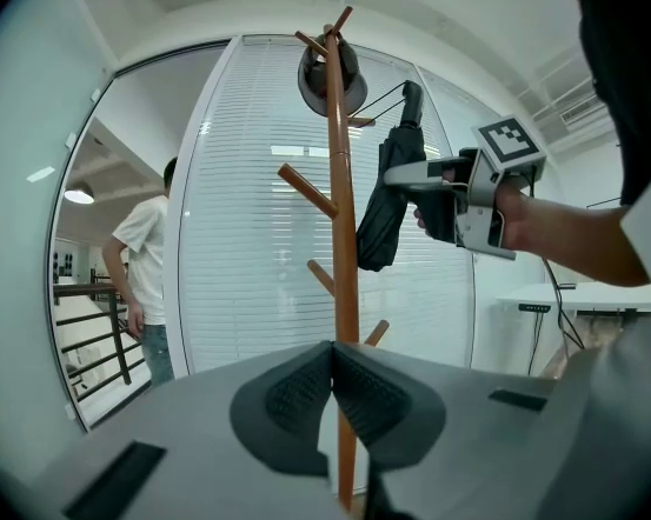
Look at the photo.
which one closer to camera, the spot at pixel column 449, row 368 or the pole at column 338, row 259? Answer: spot at pixel column 449, row 368
The spot at pixel column 178, row 342 is how far from the umbrella at column 383, row 206 in mm? Digits only. Answer: 650
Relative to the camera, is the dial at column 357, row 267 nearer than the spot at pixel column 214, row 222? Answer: not in frame
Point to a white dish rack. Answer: no white dish rack in this image
